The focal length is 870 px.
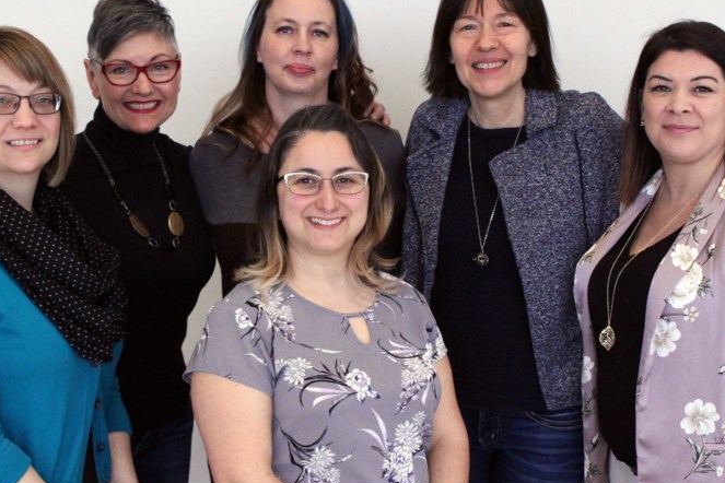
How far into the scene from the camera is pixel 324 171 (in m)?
1.74

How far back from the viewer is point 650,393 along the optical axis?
1.80 metres

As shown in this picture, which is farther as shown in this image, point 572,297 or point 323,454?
point 572,297

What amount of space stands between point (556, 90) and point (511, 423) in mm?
852

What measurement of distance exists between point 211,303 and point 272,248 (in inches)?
61.1

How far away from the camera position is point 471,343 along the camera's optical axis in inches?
83.4

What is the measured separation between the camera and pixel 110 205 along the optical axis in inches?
82.5

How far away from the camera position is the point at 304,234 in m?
1.72

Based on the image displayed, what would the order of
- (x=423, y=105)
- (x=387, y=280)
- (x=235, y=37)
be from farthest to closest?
1. (x=235, y=37)
2. (x=423, y=105)
3. (x=387, y=280)

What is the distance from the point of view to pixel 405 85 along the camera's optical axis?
10.1 feet

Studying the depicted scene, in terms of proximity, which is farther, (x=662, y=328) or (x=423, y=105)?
(x=423, y=105)

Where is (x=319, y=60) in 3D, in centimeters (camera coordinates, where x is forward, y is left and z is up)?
(229, 11, 48)

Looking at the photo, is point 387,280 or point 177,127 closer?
point 387,280

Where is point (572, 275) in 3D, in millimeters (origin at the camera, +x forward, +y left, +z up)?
(2095, -505, -83)

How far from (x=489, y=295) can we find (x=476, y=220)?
0.19 meters

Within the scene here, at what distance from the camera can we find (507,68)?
211cm

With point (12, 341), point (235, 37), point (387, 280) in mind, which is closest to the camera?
point (12, 341)

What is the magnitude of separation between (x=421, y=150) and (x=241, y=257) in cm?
54

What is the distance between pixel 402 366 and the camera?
1.69m

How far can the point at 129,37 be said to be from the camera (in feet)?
6.93

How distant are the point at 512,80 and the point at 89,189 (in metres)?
1.06

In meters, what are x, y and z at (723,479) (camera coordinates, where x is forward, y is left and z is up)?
(1.74, -0.72, -0.47)

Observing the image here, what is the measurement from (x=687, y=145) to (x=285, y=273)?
2.93 ft
